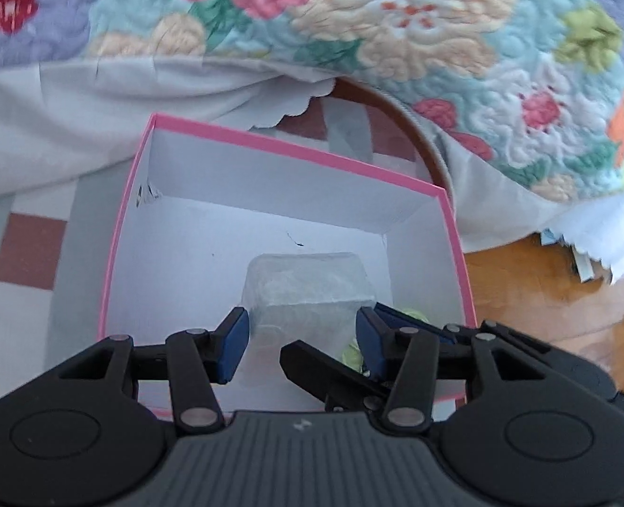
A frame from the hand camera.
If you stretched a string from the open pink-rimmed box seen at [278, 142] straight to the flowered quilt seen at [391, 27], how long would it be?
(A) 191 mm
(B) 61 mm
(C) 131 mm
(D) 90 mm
(C)
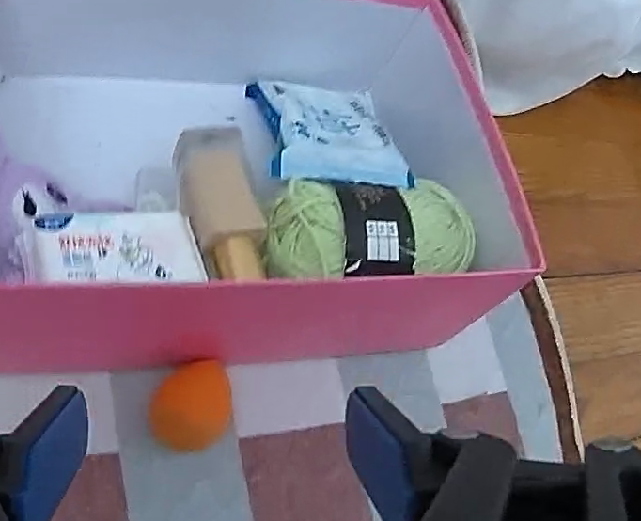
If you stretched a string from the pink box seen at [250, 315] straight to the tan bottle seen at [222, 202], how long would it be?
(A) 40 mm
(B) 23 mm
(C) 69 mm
(C)
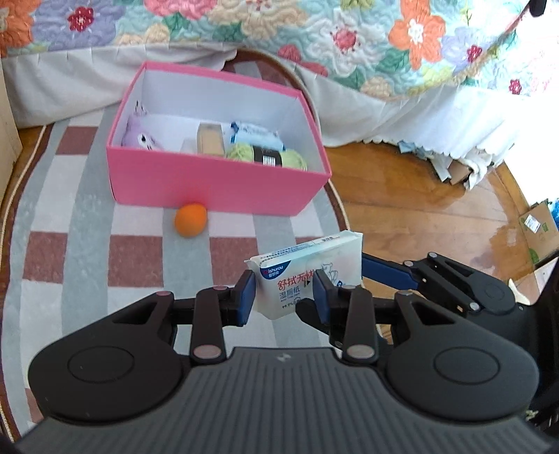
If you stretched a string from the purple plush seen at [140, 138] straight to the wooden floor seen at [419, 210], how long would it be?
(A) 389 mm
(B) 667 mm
(B)
